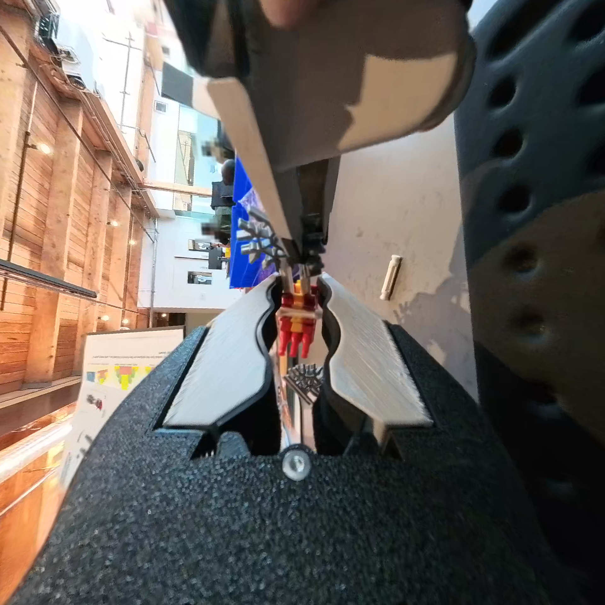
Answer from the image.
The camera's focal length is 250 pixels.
<question>How far back from the lens is the spot at pixel 273,304? Use cm. Reply in plain English.</question>
<answer>The depth is 10.6 cm.</answer>
<question>How far back from the lens is the spot at pixel 12,51? Use cm. Reply in plain English.</question>
<answer>The depth is 298.1 cm.</answer>
<question>How far back from the lens is the spot at pixel 95,604? Use cm. Reply in plain English.</question>
<answer>The depth is 3.6 cm.</answer>
<question>How far back from the lens is the spot at pixel 142,433? Use cm. Reply in plain English.</question>
<answer>The depth is 6.0 cm.</answer>
<question>How far back from the lens is the spot at pixel 281,161? Use cm. Reply in plain English.</question>
<answer>The depth is 7.7 cm.</answer>
